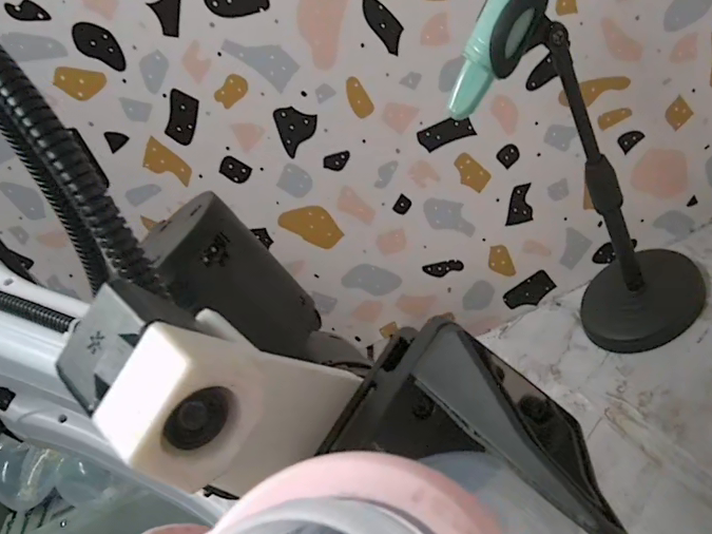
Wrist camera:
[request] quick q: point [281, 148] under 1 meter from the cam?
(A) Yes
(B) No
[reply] A
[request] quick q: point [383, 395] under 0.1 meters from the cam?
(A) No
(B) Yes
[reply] A
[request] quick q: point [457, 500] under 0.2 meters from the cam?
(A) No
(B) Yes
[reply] B
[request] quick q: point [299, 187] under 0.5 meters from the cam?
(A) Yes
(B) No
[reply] B
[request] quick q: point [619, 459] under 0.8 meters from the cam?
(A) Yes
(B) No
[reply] A
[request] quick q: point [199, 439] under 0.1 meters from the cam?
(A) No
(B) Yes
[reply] A
